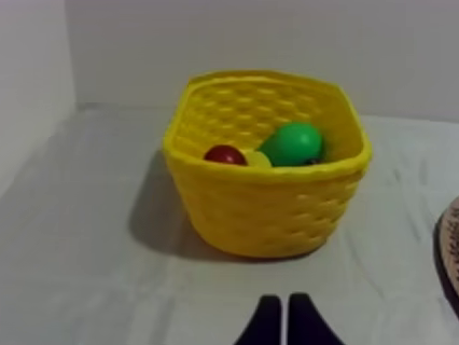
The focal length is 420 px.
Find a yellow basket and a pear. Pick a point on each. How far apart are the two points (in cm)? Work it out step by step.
Yellow basket: at (268, 208), depth ≈ 33.2 cm
Pear: at (293, 142), depth ≈ 45.8 cm
Difference in the image plane ≈ 7.6 cm
Depth difference = 45.8 - 33.2 = 12.6 cm
Total distance = √(difference in the image plane² + depth difference²) = √(7.6² + 12.6²) = 14.7 cm
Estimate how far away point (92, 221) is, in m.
0.42
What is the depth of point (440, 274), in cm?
37.6
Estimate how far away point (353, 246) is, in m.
0.41
